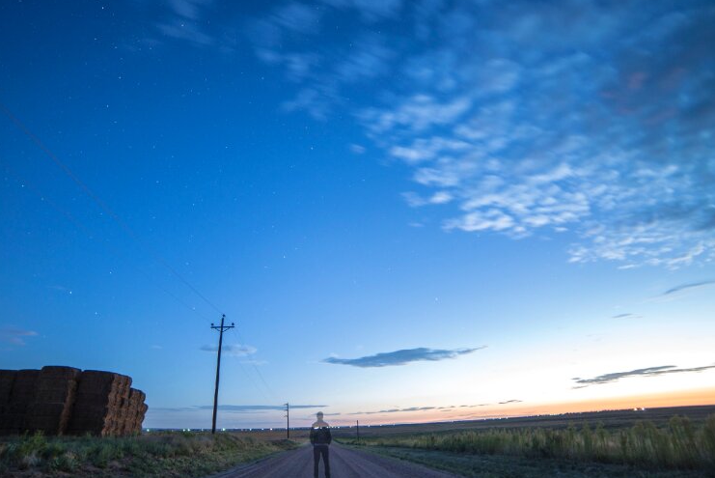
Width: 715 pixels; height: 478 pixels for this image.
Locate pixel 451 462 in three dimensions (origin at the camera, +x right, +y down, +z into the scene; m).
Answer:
(4.81, 11.97, 21.98)

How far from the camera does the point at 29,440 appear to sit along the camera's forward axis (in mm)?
11579

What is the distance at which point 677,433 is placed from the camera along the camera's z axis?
1415 centimetres

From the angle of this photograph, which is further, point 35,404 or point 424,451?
point 424,451

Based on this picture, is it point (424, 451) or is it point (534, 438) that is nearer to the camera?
point (534, 438)

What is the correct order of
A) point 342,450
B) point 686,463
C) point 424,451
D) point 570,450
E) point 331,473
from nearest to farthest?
point 686,463 < point 331,473 < point 570,450 < point 424,451 < point 342,450

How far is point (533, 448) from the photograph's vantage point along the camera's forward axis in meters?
22.6

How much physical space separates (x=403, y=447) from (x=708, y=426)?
3852 centimetres

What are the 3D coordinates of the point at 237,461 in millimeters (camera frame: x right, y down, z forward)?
(-7676, 14205, 24905)

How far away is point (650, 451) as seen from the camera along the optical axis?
14.8 m

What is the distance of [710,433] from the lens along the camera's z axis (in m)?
12.7

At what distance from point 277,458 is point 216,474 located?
1641cm

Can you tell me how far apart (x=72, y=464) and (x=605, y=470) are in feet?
55.6

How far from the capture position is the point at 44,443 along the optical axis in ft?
39.0

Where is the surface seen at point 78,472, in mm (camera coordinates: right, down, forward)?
(-7721, 6506, 10409)

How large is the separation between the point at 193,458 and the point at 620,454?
18.7m

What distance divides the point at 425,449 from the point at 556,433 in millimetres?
19096

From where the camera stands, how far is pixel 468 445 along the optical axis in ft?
104

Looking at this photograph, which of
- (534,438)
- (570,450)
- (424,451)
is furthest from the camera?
(424,451)

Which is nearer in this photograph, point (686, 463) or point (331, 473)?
point (686, 463)

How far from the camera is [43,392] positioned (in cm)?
2109

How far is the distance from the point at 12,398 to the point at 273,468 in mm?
15243

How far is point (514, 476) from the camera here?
14738 mm
